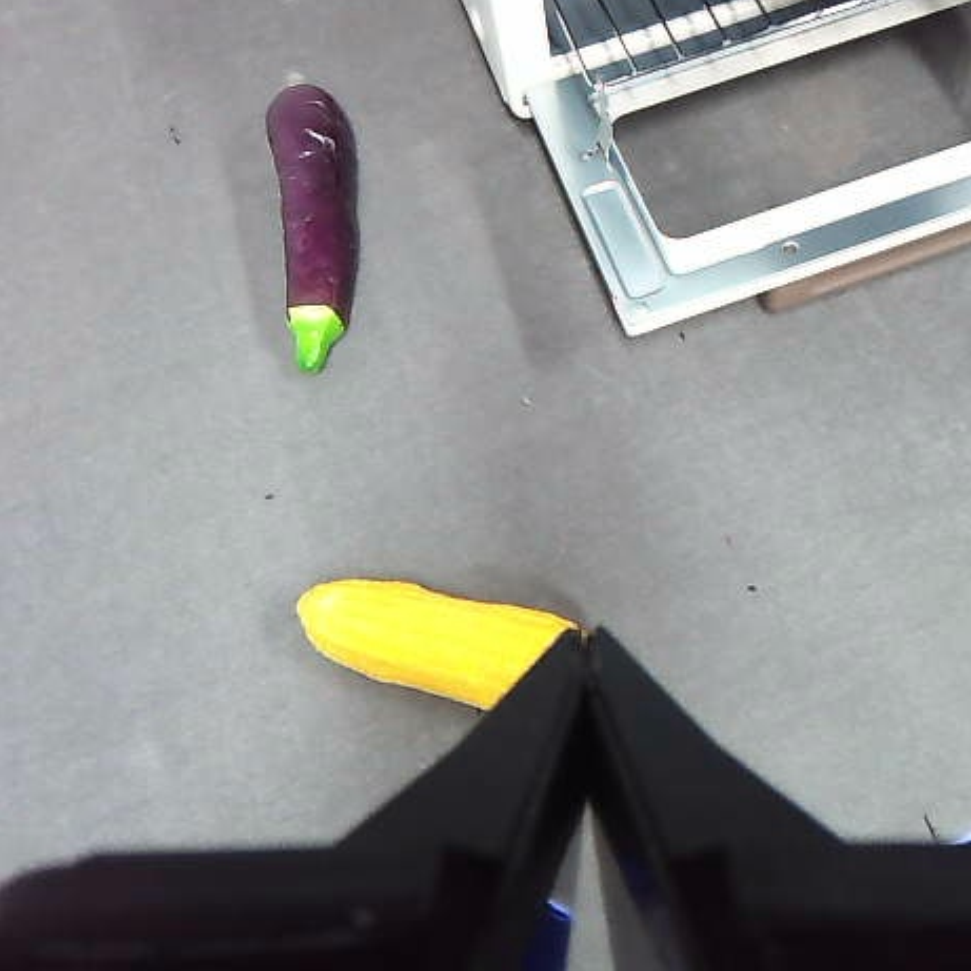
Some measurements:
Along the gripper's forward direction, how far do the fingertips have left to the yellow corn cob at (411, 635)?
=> Something like 23.8 cm.
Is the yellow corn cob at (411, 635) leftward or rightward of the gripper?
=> Left, as far as I can tell.
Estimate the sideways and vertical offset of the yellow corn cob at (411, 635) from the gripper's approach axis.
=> Move 7.2 cm left and 13.1 cm down.
